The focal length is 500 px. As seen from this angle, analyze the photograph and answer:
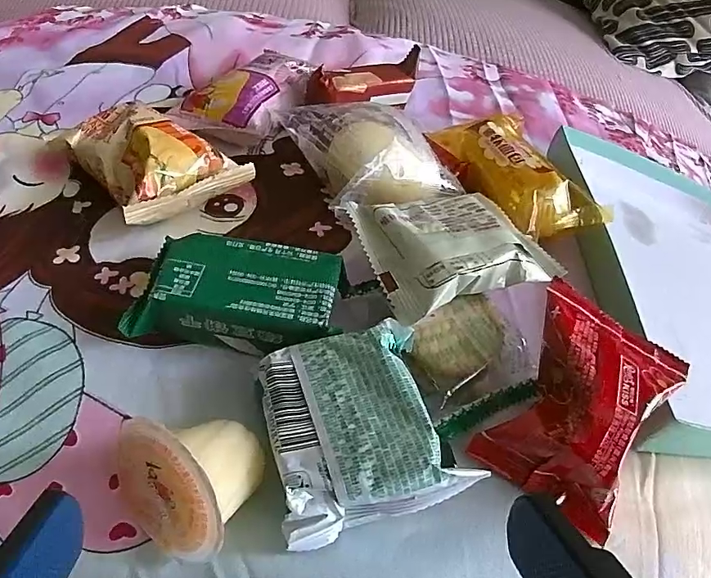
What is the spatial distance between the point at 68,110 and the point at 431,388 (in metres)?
0.27

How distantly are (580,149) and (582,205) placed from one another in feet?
0.35

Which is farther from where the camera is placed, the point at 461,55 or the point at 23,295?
the point at 461,55

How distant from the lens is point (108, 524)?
134mm

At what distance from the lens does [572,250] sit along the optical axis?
281mm

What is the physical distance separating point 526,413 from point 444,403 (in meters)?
0.03

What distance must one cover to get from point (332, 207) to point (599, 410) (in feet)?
0.45

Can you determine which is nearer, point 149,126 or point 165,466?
point 165,466

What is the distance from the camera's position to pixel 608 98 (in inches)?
19.73

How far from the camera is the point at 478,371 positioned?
19.0cm

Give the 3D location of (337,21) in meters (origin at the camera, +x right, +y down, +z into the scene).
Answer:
(-0.012, -0.323, 0.545)

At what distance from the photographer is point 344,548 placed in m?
0.15

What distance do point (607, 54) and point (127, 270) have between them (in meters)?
0.69

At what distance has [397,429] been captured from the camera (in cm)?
15.1

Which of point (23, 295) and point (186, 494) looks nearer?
point (186, 494)

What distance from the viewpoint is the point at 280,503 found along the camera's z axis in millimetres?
154

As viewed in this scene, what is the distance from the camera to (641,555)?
0.534 feet

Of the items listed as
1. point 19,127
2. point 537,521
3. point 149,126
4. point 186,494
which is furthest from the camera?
point 19,127

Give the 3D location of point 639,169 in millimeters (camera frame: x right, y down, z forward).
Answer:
(224, -98, 343)

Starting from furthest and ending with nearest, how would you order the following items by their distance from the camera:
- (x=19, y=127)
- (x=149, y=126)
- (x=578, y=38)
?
(x=578, y=38) → (x=19, y=127) → (x=149, y=126)

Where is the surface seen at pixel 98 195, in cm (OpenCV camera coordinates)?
(-13.0, -5.2, 23.2)

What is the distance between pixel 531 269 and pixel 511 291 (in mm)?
35

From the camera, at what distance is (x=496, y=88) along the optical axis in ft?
1.36
